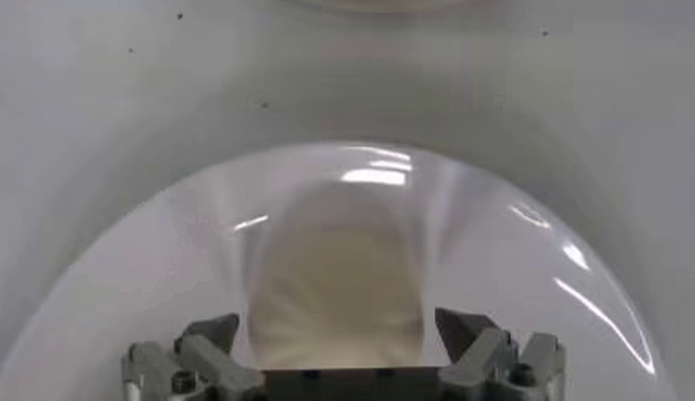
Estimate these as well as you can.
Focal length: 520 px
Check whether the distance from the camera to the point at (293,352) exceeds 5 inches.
yes
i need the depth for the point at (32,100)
9.6 inches
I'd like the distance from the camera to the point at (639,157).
11.3 inches
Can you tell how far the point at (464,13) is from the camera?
11.0 inches
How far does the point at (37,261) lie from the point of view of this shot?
9.3 inches
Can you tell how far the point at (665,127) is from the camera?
11.4 inches
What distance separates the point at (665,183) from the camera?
11.3 inches
